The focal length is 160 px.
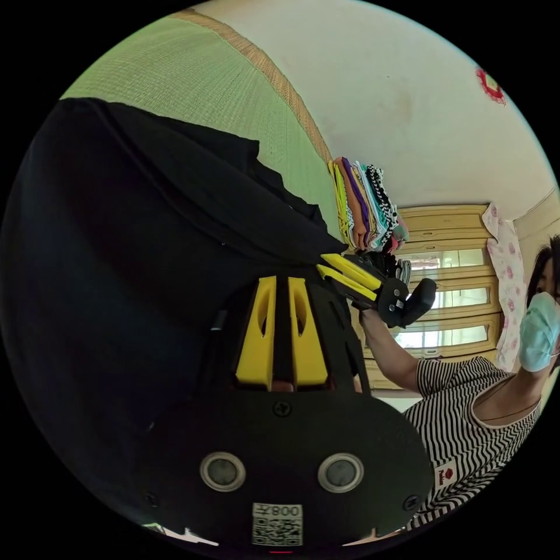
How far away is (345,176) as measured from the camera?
71.0 centimetres

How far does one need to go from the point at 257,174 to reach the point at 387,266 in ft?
4.155

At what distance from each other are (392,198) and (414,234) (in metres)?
0.446

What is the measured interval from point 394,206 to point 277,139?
2.144 feet

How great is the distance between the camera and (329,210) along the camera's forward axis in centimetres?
57.8

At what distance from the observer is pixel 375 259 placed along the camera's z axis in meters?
1.182

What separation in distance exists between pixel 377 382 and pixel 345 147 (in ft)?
7.507

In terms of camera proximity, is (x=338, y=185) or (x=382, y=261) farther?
(x=382, y=261)

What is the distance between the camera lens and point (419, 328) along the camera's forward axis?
4.477 ft

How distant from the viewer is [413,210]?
1342 millimetres

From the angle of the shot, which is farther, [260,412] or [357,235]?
[357,235]

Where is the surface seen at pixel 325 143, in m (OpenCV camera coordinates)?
(0.259, -0.861, 0.755)

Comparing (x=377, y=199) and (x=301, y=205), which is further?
(x=377, y=199)

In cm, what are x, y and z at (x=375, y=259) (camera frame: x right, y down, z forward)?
(73.9, -20.4, 118.5)

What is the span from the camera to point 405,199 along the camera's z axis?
1.288 m

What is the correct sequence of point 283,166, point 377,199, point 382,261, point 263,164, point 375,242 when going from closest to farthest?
1. point 263,164
2. point 283,166
3. point 377,199
4. point 375,242
5. point 382,261

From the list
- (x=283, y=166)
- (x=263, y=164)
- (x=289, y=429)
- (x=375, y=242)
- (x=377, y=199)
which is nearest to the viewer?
(x=289, y=429)

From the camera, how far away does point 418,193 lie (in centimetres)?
111.5

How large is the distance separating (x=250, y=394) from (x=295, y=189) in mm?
374

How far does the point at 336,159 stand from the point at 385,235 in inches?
19.82

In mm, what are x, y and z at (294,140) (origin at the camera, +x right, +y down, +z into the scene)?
(32, -399, 347)

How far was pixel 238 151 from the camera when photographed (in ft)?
0.481

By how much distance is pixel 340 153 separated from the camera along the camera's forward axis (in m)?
0.832
